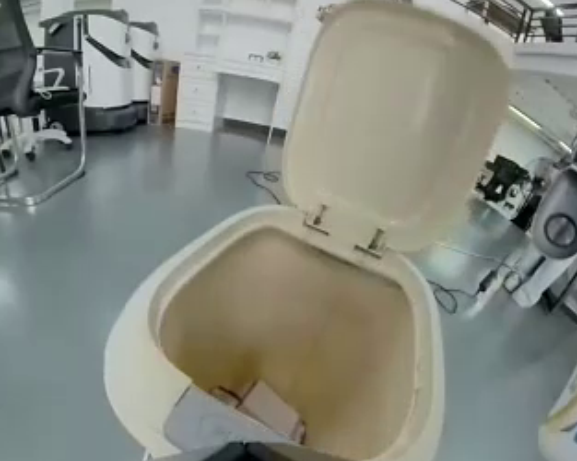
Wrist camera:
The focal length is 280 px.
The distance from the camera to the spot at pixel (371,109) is 0.294 m.
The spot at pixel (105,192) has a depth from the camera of 1.197 m.
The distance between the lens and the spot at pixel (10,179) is 1.162 m.
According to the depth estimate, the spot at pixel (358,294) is 0.318 m from the camera.
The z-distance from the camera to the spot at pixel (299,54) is 3.110 m.
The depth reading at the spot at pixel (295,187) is 0.317 m.
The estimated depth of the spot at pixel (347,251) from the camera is 0.307 m.
